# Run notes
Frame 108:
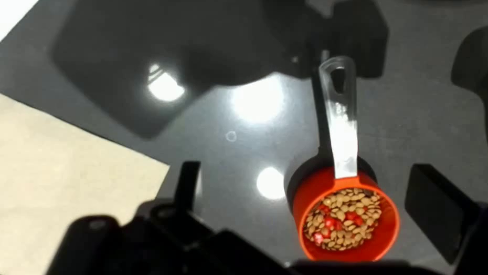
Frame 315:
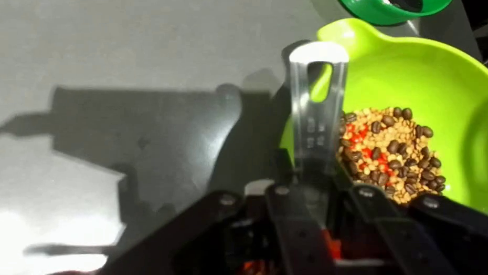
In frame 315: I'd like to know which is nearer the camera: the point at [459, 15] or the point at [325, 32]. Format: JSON {"answer": "point at [325, 32]"}
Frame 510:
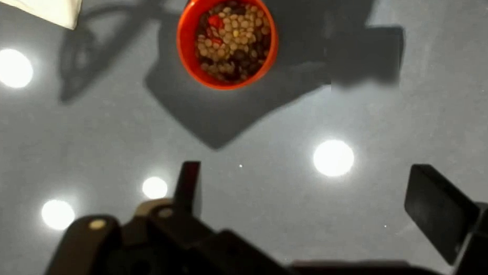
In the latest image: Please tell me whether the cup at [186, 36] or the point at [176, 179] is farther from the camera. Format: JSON {"answer": "point at [176, 179]"}
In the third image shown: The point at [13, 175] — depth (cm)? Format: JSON {"answer_cm": 33.6}
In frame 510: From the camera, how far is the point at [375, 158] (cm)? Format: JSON {"answer_cm": 29.7}
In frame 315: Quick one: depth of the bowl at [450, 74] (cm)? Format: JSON {"answer_cm": 29.6}
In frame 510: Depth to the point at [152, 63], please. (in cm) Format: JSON {"answer_cm": 28.8}
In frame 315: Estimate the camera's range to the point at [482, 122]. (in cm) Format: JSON {"answer_cm": 30.3}
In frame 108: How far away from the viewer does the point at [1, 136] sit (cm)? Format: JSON {"answer_cm": 24.2}
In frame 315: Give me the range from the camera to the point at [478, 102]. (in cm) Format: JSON {"answer_cm": 29.9}
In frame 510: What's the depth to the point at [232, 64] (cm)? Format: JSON {"answer_cm": 26.0}
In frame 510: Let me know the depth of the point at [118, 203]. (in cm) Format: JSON {"answer_cm": 33.5}
